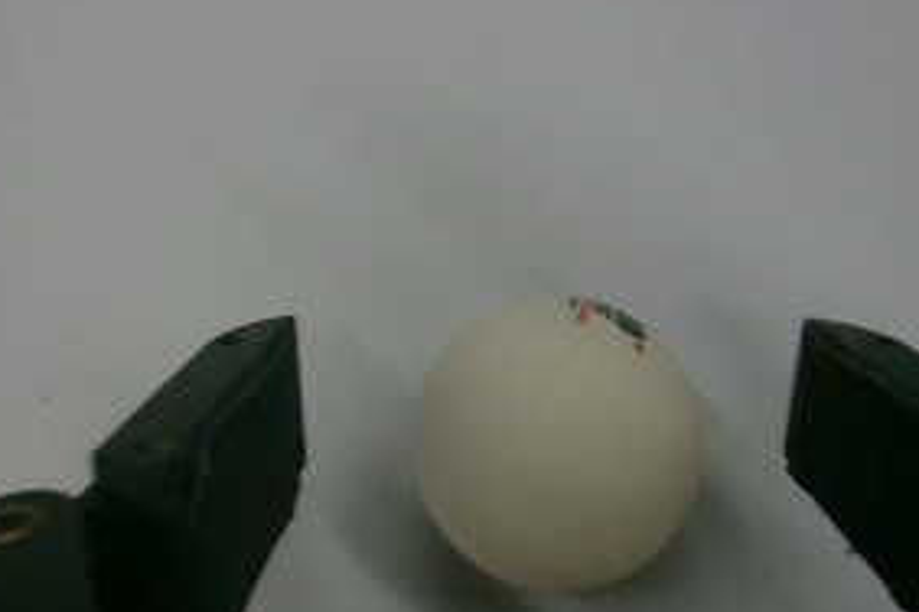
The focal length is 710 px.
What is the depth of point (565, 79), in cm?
14.9
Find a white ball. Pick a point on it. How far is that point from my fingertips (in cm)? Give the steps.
Where the fingertips would meet: at (543, 359), depth ~ 11.2 cm
White ball: at (558, 415), depth ~ 8.5 cm
Ahead = object depth - fingertip depth = 8.5 - 11.2 = -2.7 cm
Right of the fingertips ~ 0.0 cm
Down from the fingertips ~ 0.5 cm
Distance = sqrt(ahead**2 + right**2 + down**2) = sqrt((-2.7)**2 + 0.0**2 + 0.5**2) = 2.7 cm
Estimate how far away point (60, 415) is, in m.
0.12
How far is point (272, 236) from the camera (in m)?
0.13
